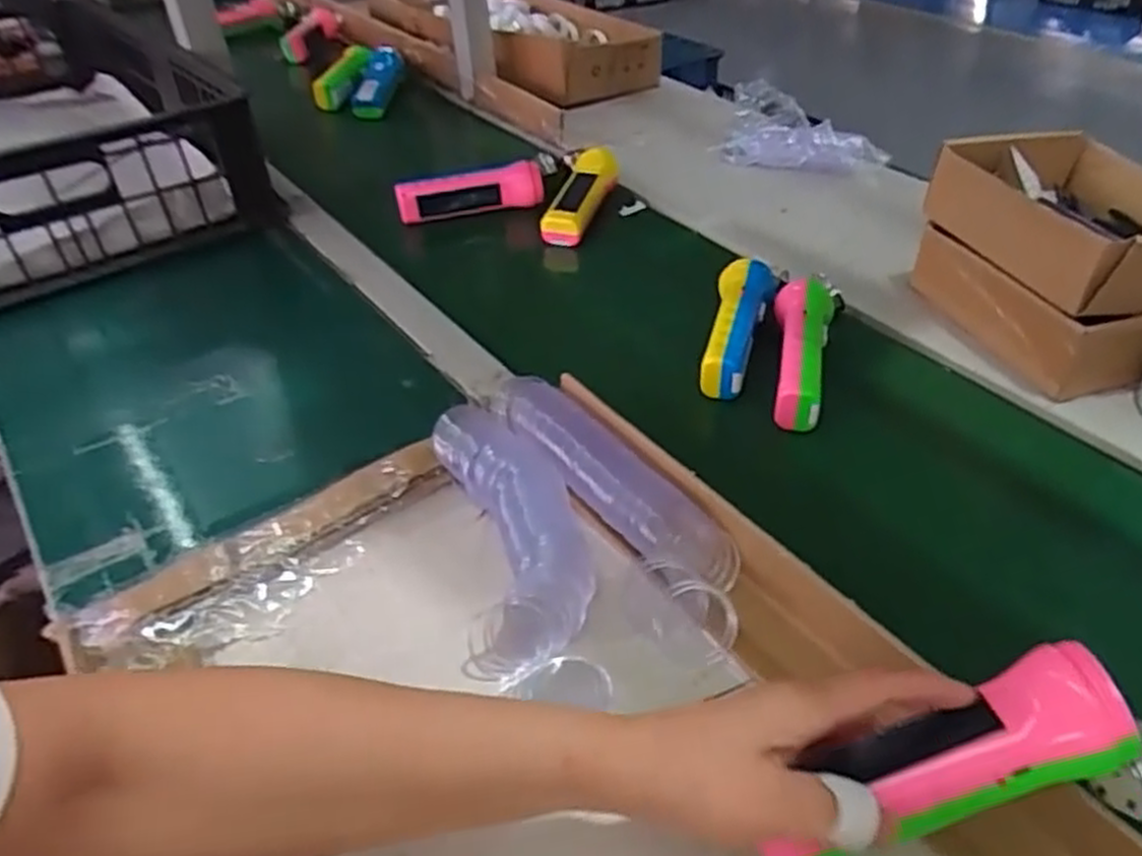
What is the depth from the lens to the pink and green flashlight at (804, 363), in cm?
67.9
